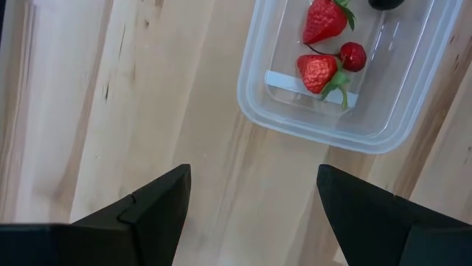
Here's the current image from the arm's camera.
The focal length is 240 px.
Which vertical rule-of-thirds line is the container at pixel (402, 34) farther from: right or left?
a) left
b) right
a
To come at the red strawberry at pixel (352, 56) from its side facing the gripper, should you approach it from its left or right, in the camera's view?
a) left
b) right
a
